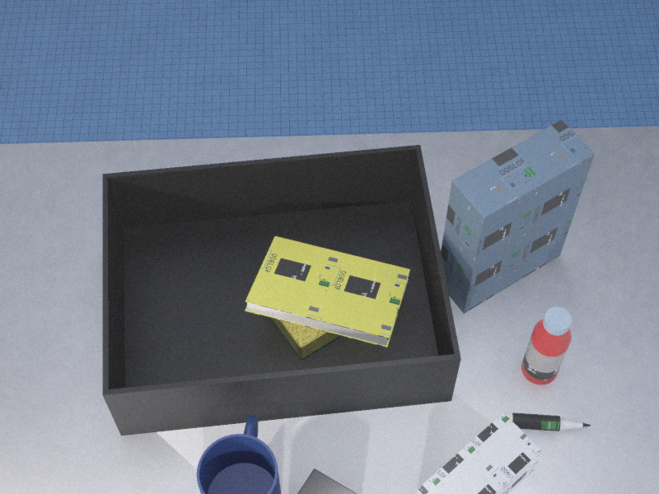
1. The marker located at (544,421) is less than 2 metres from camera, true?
Yes
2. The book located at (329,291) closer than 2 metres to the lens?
Yes
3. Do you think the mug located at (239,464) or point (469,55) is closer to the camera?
The mug located at (239,464) is nearer the lens.
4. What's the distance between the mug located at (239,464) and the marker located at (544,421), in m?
Looks like 0.36 metres.
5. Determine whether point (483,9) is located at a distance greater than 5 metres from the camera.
No
